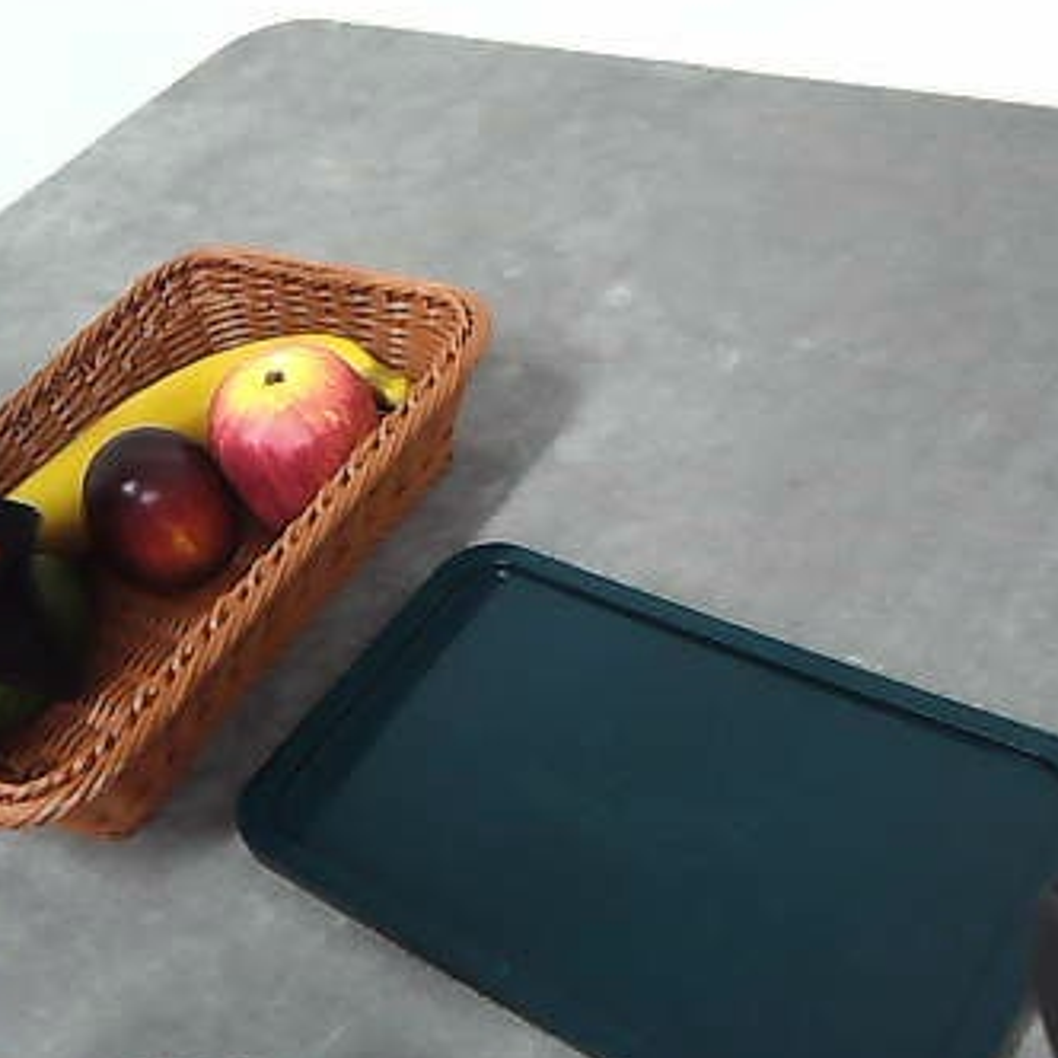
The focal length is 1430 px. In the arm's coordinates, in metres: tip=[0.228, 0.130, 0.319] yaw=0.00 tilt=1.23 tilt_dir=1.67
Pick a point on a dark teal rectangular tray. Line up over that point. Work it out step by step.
Dark teal rectangular tray: pixel (686, 849)
Where the gripper would land: below the image
Gap right in the image ~ -0.011 m
Gap up in the image ~ 0.225 m
Image right, in the arm's axes = (cos(yaw), sin(yaw)) = (cos(0.00), sin(0.00)) = (1.000, 0.000)
Image up, in the arm's axes = (-sin(yaw), cos(yaw)) = (0.000, 1.000)
Move = gap right * image right + gap up * image up = -0.011 * (1.000, 0.000) + 0.225 * (0.000, 1.000) = (-0.011, 0.225) m
Target = tip + move = (0.228, 0.130) + (-0.011, 0.225) = (0.217, 0.355) m
Distance to move = sqrt((-0.011)**2 + 0.225**2) = 0.225 m
Lined up before the move (within 0.02 m)? 0.225 >= 0.02, so no
